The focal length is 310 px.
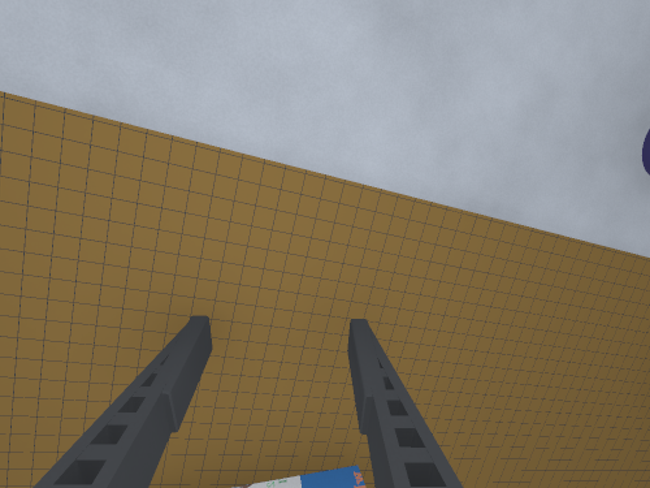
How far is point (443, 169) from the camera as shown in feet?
0.441

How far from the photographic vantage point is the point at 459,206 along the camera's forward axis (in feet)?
0.460

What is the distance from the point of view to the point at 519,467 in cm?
18.6

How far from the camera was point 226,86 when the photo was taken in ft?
0.351

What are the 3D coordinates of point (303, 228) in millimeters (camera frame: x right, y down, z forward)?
(-9, -7, 122)

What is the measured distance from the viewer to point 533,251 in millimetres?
153

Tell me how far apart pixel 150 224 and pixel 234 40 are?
0.232ft

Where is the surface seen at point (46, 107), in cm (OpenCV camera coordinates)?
(-8.8, -4.3, 9.4)

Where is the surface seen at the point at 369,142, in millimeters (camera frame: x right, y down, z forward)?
(17, -41, 124)

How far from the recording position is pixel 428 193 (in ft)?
0.443

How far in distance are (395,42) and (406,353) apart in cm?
13.3

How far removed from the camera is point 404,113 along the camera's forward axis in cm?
12.5

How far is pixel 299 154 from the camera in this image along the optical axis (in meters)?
0.118

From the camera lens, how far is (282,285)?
0.412 ft
